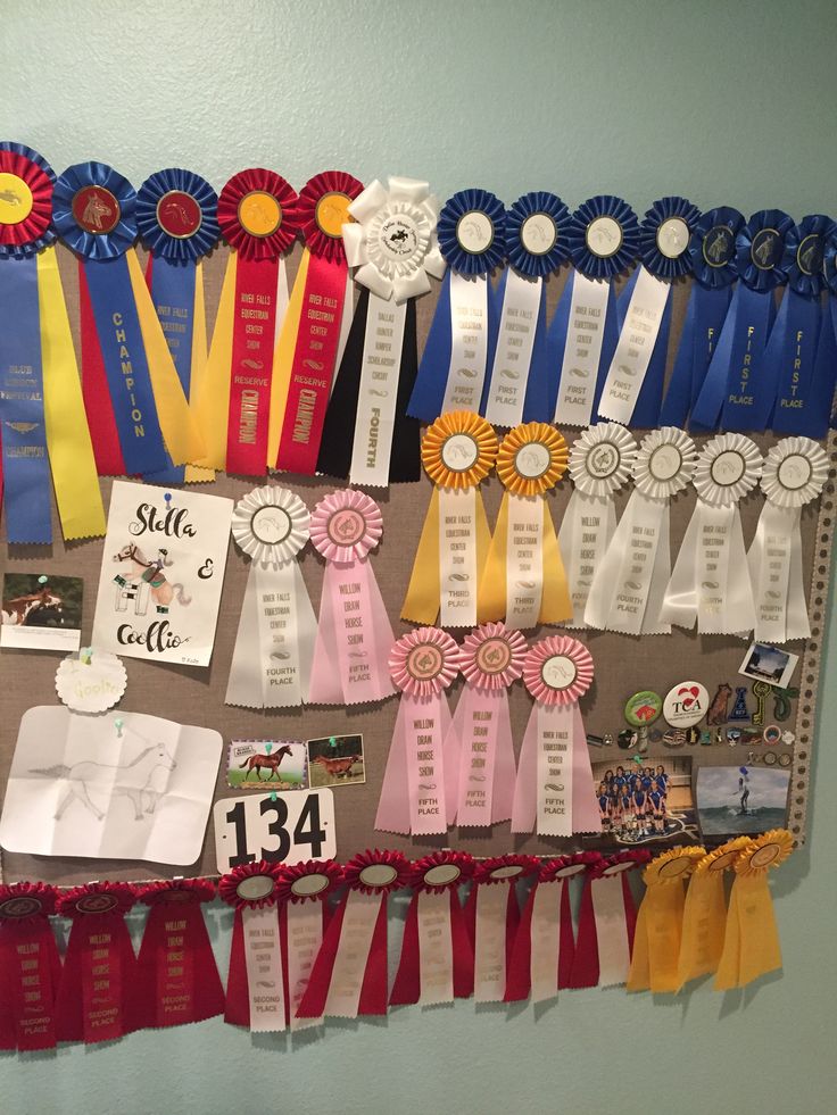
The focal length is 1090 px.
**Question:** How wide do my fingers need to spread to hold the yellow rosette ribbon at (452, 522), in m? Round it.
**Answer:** 0.1 meters

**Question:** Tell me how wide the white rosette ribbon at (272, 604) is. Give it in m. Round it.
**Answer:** 0.1 meters

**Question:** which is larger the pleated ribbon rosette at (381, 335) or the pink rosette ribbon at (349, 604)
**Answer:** the pleated ribbon rosette

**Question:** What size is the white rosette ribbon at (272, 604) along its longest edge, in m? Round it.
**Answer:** 0.3 meters

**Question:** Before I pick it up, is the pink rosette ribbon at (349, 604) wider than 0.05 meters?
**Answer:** yep

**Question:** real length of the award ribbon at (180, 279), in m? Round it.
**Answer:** 0.4 meters

